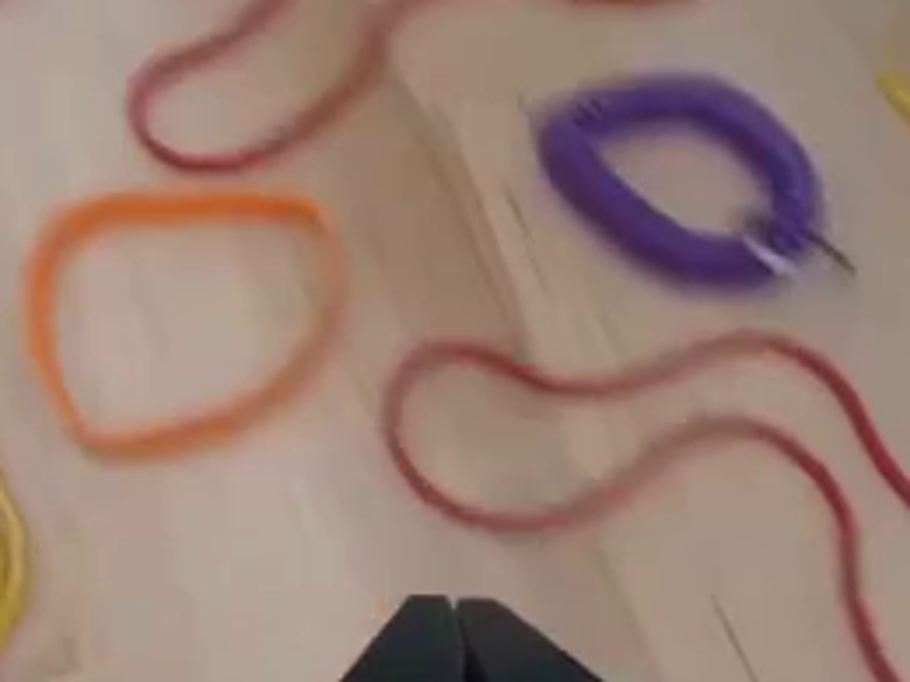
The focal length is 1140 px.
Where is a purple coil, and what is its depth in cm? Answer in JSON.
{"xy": [740, 260], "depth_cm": 21.8}
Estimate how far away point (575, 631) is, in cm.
19.1
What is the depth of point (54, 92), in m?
0.240
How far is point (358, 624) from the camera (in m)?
0.192
